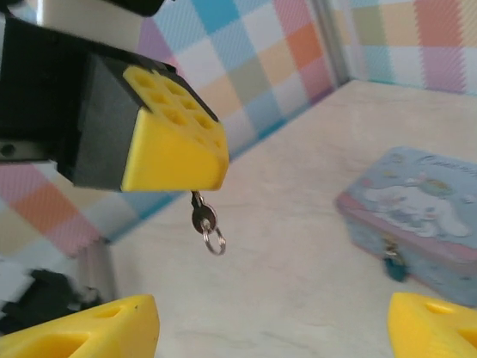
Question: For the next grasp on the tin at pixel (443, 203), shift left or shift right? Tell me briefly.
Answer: Pretty sure it's right.

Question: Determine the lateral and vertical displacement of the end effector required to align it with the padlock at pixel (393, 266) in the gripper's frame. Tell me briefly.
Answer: You'd move 139 mm right and 176 mm down.

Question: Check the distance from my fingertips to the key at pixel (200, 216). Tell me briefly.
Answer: 69 mm.

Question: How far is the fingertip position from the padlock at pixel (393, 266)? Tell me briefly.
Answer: 321 mm in a straight line.

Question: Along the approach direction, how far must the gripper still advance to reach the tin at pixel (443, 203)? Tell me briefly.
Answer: About 240 mm.

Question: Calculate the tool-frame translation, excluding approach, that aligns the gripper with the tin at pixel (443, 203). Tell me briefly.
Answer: It's 182 mm right and 102 mm down.

